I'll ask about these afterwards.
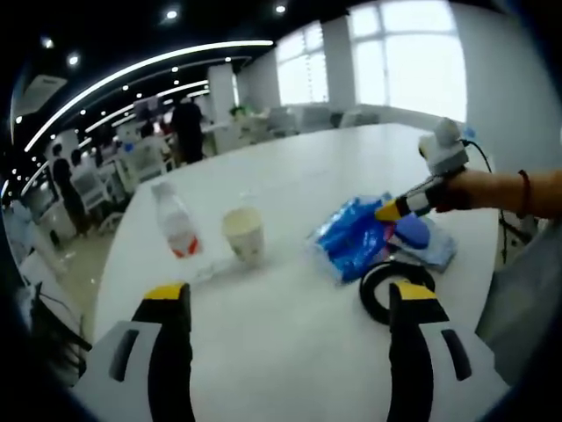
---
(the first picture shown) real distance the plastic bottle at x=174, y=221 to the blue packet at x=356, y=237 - 0.26 m
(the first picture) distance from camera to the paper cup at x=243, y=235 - 0.25 m
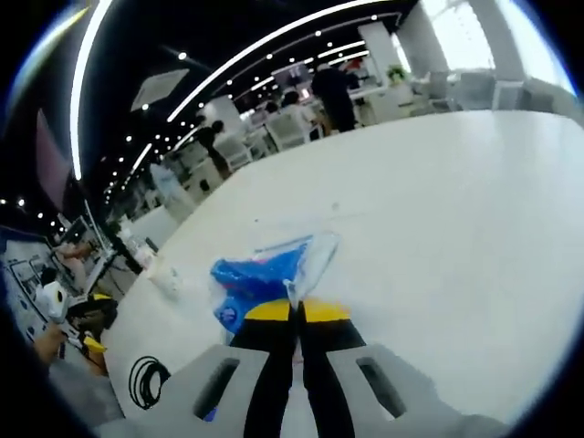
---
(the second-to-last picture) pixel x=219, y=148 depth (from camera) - 2.82 m
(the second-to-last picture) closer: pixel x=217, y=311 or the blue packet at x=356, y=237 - pixel x=217, y=311
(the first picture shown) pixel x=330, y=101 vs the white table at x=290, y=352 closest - the white table at x=290, y=352
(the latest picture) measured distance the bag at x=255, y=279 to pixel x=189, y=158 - 5.49 m
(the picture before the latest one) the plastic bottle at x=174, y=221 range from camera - 0.21 m
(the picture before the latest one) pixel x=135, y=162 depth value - 1.73 m
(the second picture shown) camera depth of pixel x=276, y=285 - 0.12 m
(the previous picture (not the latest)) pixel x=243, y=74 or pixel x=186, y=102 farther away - pixel x=243, y=74
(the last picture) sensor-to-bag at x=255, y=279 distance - 0.14 m
